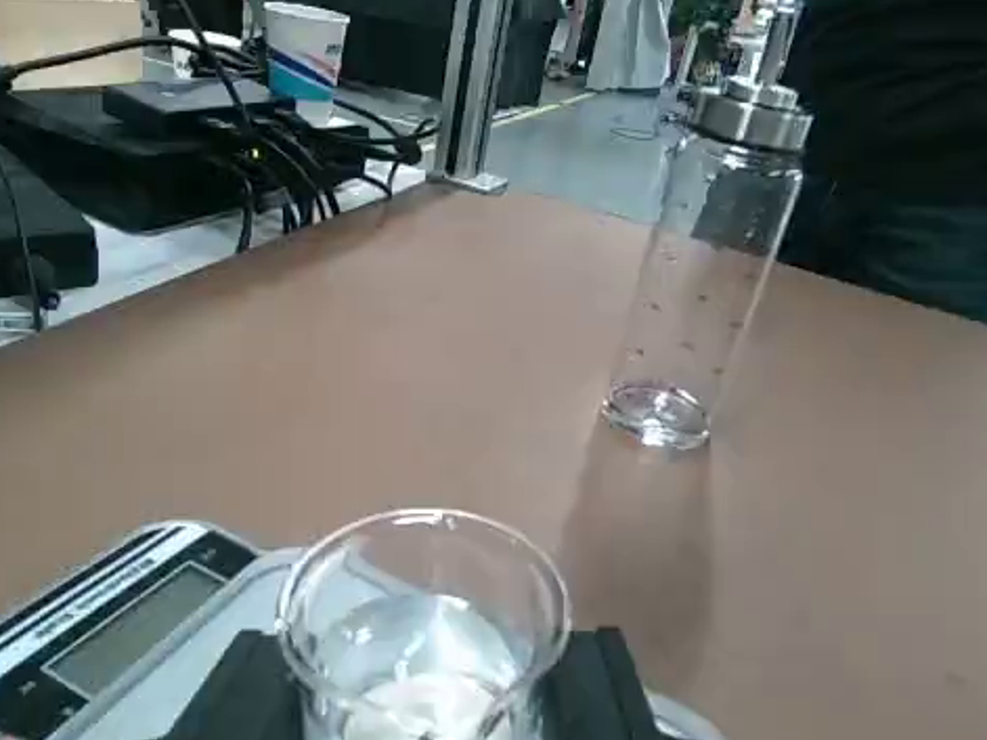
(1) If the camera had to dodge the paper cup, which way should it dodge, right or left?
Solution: right
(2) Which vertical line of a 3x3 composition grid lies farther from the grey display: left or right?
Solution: right
